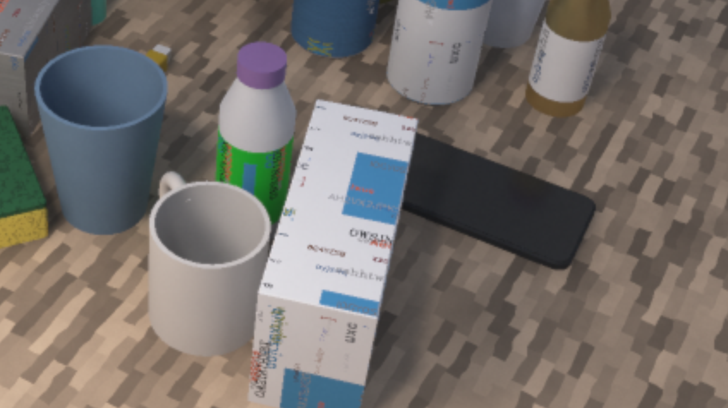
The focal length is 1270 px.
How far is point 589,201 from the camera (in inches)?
35.55

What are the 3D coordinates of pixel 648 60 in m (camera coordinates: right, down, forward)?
(0.223, -0.114, 1.040)

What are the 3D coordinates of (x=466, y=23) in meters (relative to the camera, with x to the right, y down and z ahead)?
(0.072, -0.129, 0.914)

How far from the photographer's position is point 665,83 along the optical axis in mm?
1022

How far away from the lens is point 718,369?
2.693 ft

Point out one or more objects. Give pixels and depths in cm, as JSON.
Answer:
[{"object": "mug", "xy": [205, 294], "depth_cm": 73.5}, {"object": "bottle", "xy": [258, 129], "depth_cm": 77.6}, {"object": "box", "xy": [14, 28], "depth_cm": 86.0}]

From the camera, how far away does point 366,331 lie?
0.694 m

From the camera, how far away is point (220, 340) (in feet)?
2.516

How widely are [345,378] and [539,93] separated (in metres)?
0.335

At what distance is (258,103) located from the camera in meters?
0.769

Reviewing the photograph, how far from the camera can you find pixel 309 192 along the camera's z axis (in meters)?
0.746

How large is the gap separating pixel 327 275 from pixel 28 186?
0.230 metres

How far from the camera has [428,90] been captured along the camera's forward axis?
0.954 metres
